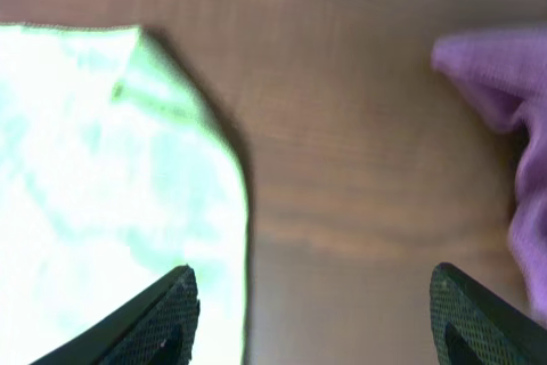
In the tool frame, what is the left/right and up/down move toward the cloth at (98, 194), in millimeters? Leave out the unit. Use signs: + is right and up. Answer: [-145, -56]
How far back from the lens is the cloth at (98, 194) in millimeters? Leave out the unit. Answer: 252
